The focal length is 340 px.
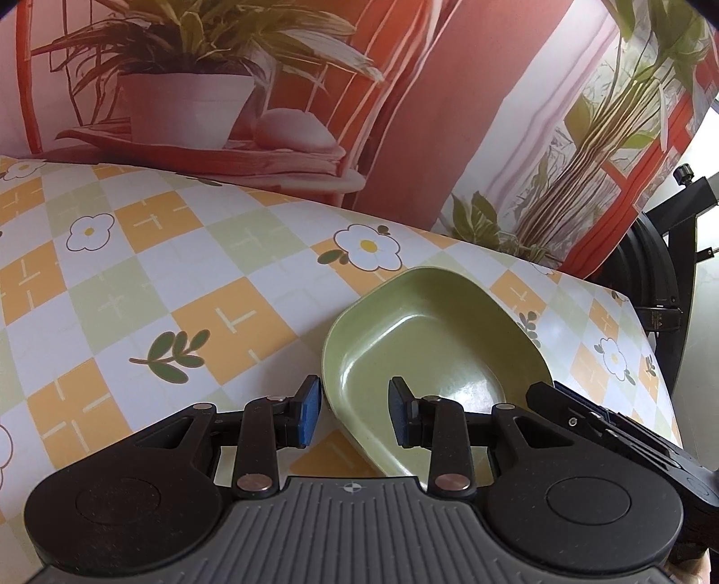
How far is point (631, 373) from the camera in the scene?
0.29 metres

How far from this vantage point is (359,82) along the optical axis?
0.27 m

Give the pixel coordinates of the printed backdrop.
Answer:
[450, 112]

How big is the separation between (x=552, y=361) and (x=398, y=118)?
0.930ft

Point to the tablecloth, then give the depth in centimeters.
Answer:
(148, 279), 18.5 centimeters

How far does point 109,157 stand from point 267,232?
231 millimetres

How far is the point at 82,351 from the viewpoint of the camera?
0.14m

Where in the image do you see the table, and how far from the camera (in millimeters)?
(189, 288), 191 millimeters

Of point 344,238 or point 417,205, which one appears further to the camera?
point 417,205

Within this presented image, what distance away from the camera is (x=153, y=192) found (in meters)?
0.23

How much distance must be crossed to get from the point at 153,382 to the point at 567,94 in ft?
1.56

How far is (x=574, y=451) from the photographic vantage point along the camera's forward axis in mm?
61

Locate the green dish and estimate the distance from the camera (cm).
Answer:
[432, 333], 21.4 cm

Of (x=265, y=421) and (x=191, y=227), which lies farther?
(x=191, y=227)

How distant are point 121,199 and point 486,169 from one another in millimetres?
397

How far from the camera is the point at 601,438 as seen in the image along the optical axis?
0.432ft

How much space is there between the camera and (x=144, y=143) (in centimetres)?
27.3

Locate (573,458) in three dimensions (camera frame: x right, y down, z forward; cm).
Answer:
(5.0, 3.6, 5.9)

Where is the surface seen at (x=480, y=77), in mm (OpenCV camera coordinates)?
(130, -231, 269)

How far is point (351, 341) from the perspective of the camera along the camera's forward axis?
18.5cm

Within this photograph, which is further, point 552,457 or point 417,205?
point 417,205
